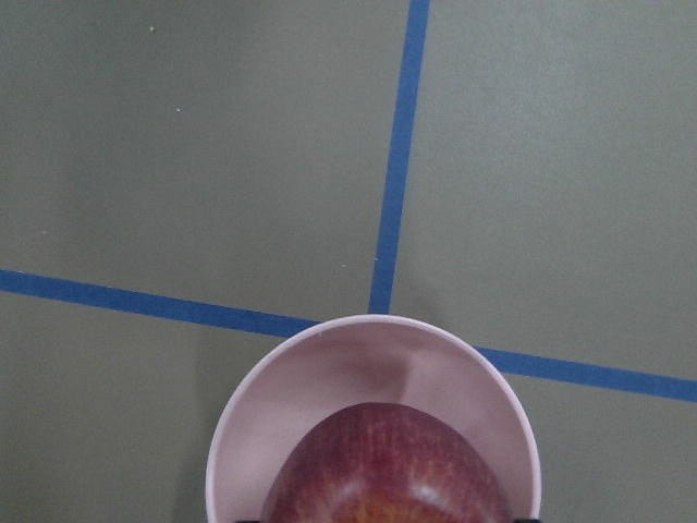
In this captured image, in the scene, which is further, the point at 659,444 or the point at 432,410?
the point at 659,444

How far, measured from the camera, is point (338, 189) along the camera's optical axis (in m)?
0.25

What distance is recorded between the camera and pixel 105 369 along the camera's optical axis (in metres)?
0.24

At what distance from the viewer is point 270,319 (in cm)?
24.0

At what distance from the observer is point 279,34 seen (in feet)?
0.82

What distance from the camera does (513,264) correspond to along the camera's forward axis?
24.5 centimetres

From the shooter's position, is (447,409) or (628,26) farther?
(628,26)

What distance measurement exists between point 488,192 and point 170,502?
0.687 feet

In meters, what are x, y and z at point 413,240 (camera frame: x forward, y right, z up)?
(0.245, 0.031, 0.011)

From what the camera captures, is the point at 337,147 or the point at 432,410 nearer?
the point at 432,410

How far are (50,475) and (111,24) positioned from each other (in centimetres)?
21.8

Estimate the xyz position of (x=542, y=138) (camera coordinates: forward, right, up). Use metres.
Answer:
(0.250, 0.096, 0.062)

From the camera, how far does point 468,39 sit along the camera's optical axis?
0.25 meters

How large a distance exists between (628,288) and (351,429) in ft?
0.53

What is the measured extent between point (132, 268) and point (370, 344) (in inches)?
4.72

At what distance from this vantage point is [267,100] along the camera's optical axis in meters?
0.25

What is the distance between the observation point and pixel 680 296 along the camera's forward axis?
246mm

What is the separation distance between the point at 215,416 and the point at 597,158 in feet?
0.73

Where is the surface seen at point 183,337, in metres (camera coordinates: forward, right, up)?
(0.239, -0.078, -0.035)

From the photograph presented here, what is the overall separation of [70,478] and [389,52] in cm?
25.3

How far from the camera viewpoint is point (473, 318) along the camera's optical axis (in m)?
0.24
